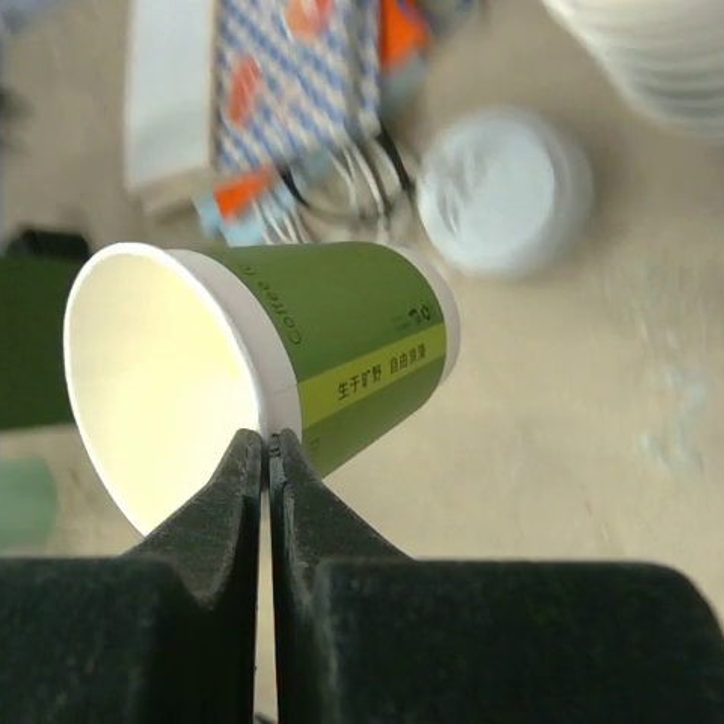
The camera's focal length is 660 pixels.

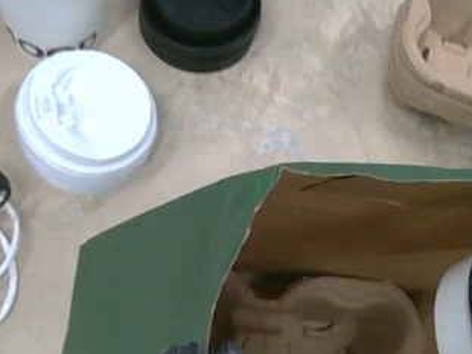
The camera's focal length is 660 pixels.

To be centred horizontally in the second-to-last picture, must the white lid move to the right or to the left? Left.
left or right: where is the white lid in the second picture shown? Left.
